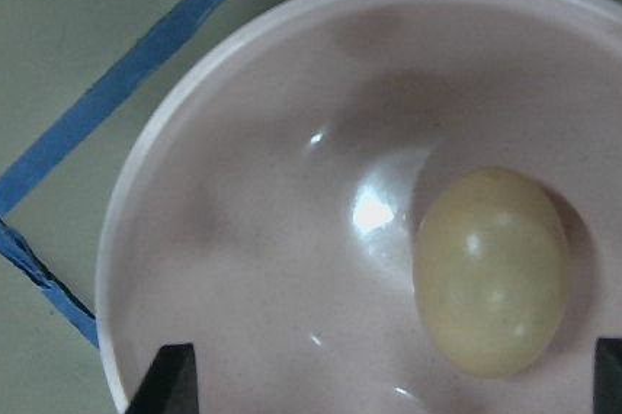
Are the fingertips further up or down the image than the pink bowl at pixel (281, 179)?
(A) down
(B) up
A
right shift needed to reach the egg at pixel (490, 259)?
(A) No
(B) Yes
B
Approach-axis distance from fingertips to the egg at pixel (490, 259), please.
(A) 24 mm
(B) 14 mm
A
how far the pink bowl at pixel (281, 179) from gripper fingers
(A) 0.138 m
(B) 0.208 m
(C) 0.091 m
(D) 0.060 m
D
